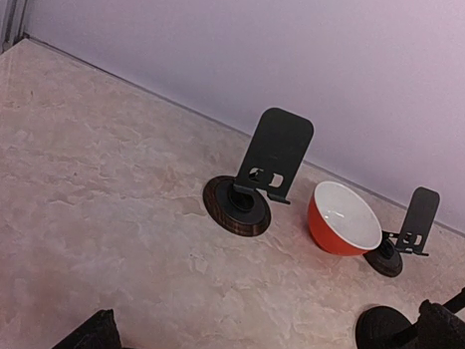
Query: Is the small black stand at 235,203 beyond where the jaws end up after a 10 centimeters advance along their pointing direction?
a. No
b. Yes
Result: b
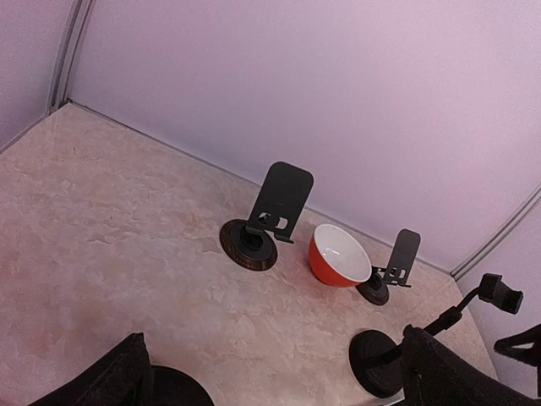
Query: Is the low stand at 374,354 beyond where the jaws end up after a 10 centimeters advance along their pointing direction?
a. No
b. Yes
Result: b
